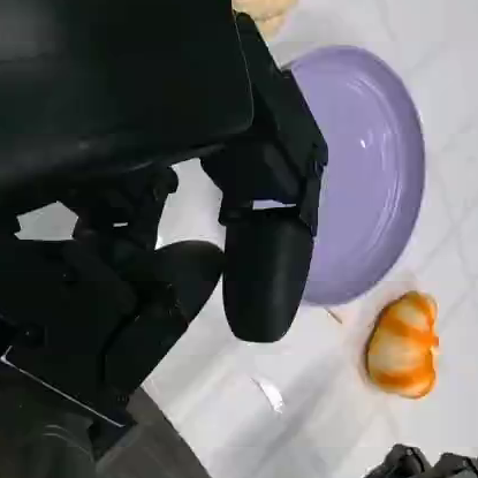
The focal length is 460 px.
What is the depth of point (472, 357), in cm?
56.3
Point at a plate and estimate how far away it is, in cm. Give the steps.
Pixel: (361, 103)
Edge pixels: (353, 47), (368, 289)
Size in the image = √((368 - 353)² + (289 - 47)²) = 242 px
Actual size ≈ 19.3 cm
Depth = focal length · actual size / size in the image = 460 · 19.3 / 242 = 36.7 cm
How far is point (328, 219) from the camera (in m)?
0.38
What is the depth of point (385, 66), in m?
0.35
